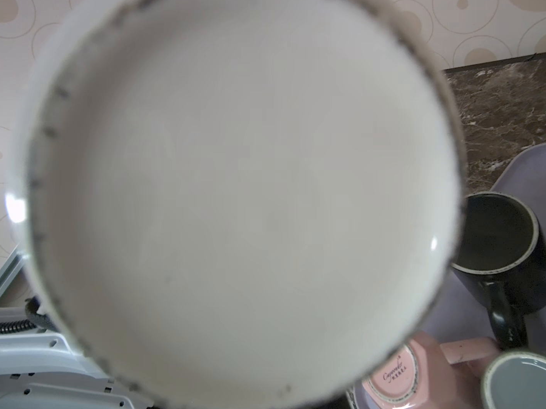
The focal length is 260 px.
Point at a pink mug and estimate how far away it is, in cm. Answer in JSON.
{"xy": [424, 389], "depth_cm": 19.4}
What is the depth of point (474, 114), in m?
0.42
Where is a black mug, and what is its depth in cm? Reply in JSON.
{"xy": [503, 267], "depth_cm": 20.8}
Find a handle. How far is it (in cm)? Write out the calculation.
Position in the image: (506, 318)
Edge pixels: (489, 317), (517, 310)
Apparent size = √((517 − 489)² + (317 − 310)²) = 29 px
Actual size ≈ 2.3 cm
Depth = focal length × actual size ÷ apparent size = 260 × 2.3 ÷ 29 = 20.6 cm
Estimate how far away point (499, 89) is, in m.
0.41
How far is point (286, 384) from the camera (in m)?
0.06
